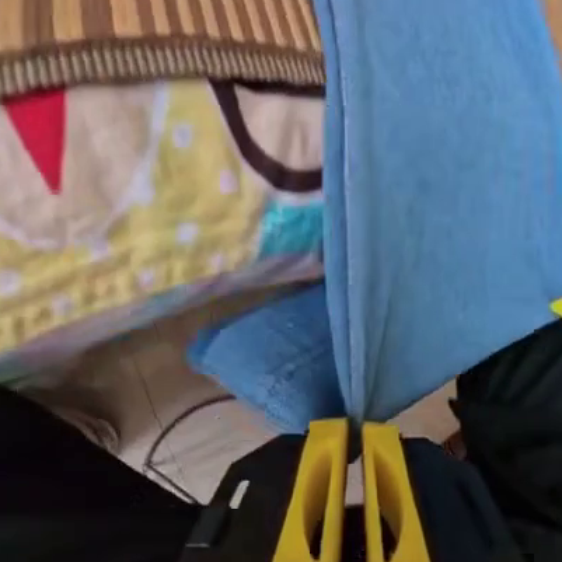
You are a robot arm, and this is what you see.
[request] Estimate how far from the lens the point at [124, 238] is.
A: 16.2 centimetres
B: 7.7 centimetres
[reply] A
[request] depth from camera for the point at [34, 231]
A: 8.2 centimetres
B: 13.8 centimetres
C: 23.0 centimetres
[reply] B
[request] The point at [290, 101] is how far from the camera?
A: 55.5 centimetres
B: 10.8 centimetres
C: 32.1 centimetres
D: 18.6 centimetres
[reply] D
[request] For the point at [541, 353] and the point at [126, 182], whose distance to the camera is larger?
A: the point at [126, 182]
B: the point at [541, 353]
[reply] B
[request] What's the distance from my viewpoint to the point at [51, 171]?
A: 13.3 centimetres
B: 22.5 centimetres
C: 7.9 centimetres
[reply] A
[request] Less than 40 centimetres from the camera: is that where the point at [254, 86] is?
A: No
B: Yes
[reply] B
